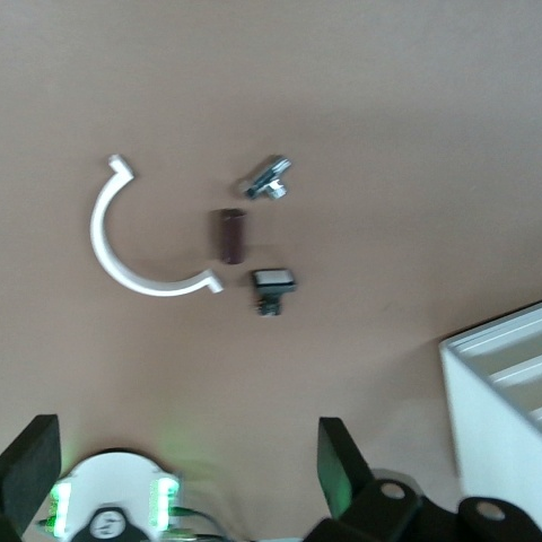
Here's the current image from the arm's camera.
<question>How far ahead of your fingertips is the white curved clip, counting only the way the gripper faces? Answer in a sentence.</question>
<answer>The forward offset of the white curved clip from the gripper's fingertips along the approach axis is 370 mm.</answer>
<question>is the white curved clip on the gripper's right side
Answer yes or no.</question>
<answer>no</answer>
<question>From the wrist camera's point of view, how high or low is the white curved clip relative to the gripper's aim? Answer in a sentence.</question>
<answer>Aligning the fingers with the white curved clip, as seen in the wrist camera, takes a vertical move of 16 mm up.</answer>
